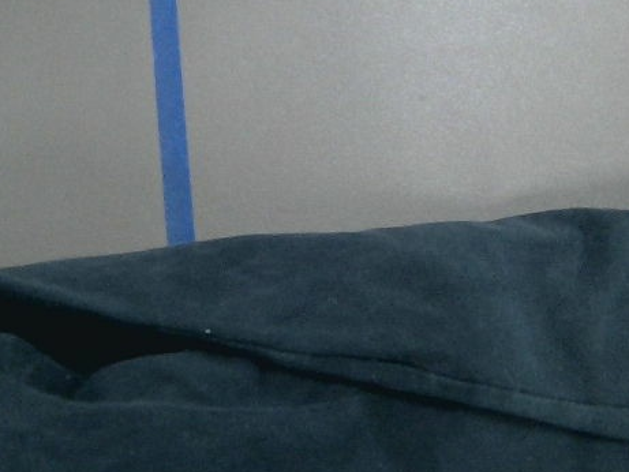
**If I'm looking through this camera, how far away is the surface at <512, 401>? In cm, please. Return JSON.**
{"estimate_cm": 18.7}

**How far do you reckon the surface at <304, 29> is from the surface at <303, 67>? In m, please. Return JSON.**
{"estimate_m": 0.014}

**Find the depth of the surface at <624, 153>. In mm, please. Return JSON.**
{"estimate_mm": 225}

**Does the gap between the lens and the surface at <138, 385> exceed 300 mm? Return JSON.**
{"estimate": false}

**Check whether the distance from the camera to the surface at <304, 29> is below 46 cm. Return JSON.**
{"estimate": true}

